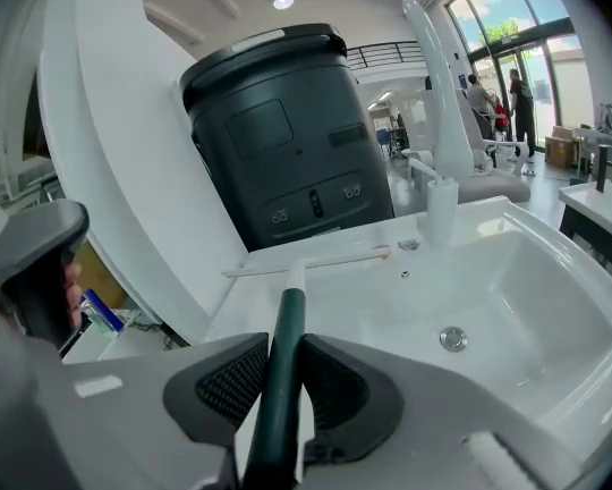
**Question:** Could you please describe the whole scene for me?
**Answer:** A gripper holds a dark green handle attached to a white T-shaped tool over a white sink. A large black plastic object stands behind the sink, next to a white panel. In the background is a bright room with tall windows, chairs and people standing near the glass doors.

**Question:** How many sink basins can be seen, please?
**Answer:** One basin

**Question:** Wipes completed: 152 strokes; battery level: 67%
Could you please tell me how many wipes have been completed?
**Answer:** 152 strokes

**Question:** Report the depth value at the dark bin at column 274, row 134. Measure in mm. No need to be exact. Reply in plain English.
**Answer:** The camera is 392 mm from the dark bin at column 274, row 134.

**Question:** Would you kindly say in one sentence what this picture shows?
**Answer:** A gripper is holding a green-handled tool with a white crosspiece over a white sink in a bright indoor space.

